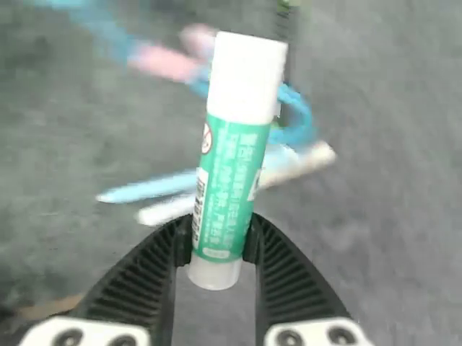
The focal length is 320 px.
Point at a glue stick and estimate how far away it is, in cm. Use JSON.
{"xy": [247, 63], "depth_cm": 9.2}
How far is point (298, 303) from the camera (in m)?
0.087
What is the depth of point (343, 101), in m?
0.235
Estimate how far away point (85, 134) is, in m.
0.213
